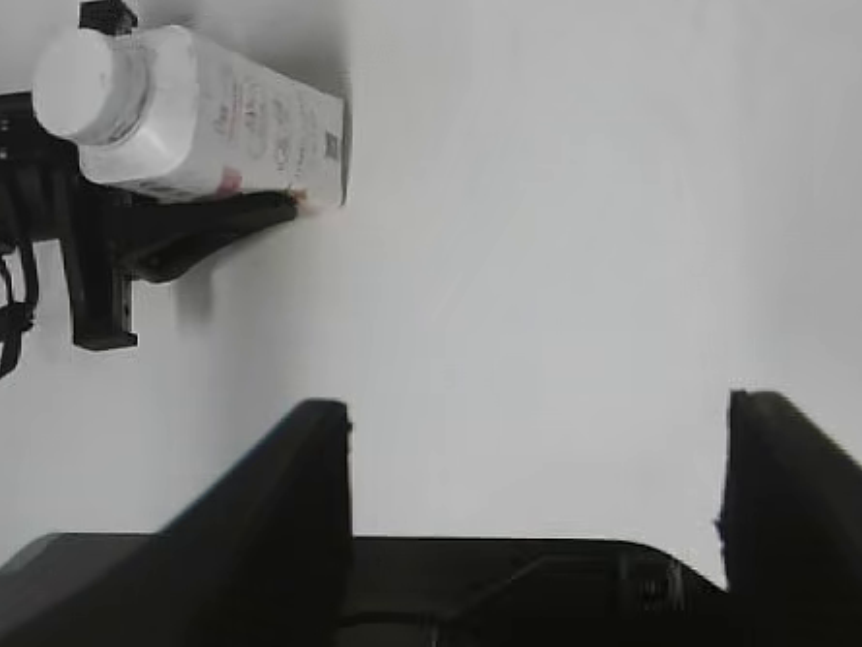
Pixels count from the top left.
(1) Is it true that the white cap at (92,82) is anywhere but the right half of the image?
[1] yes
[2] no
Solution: [1] yes
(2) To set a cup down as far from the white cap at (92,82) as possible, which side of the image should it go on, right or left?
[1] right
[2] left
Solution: [1] right
